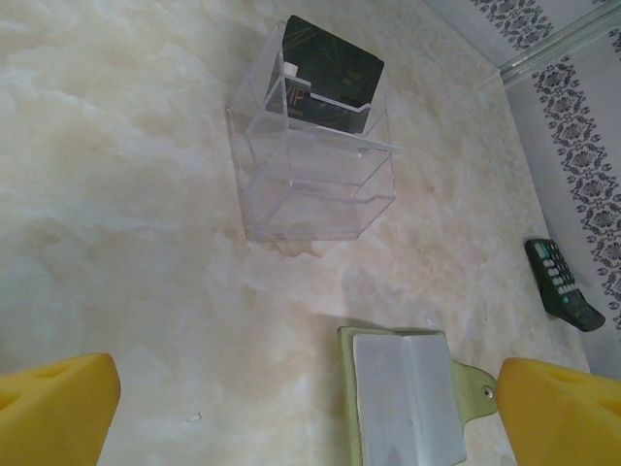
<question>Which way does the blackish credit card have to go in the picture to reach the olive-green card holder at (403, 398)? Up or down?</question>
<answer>down</answer>
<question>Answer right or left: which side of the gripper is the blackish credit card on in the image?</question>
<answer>right</answer>
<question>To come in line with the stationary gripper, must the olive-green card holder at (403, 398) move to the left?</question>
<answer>Yes.</answer>
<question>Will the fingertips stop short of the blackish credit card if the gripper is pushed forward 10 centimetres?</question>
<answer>Yes.</answer>
